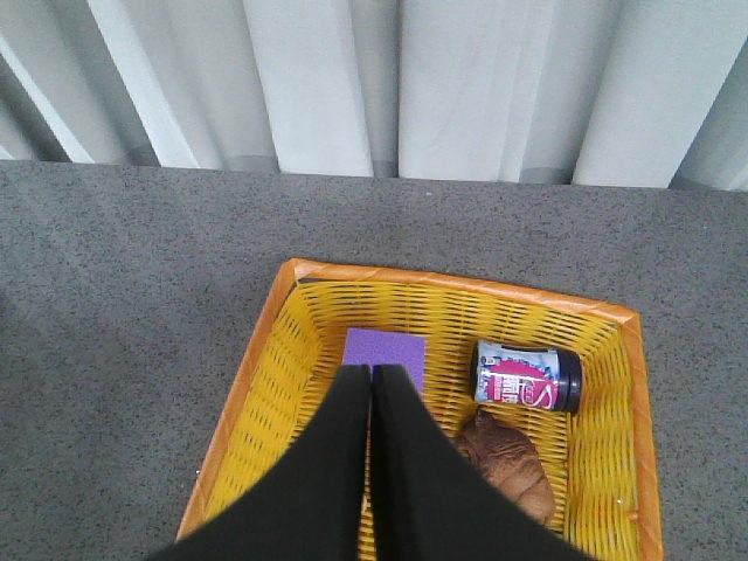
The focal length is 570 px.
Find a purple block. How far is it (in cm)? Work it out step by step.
Location: (369, 347)
Edges: (345, 351), (425, 365)
Apparent size = √((425 − 345)² + (365 − 351)²) = 81 px
Actual size ≈ 5.9 cm
Depth = focal length × actual size ÷ apparent size = 570 × 5.9 ÷ 81 = 41.5 cm
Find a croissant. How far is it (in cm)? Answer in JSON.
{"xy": [499, 450], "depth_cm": 41.5}
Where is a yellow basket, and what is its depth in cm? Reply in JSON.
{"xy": [598, 450], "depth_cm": 41.3}
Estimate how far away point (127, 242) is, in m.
0.58
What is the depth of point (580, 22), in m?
0.48
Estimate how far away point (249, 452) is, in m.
0.41
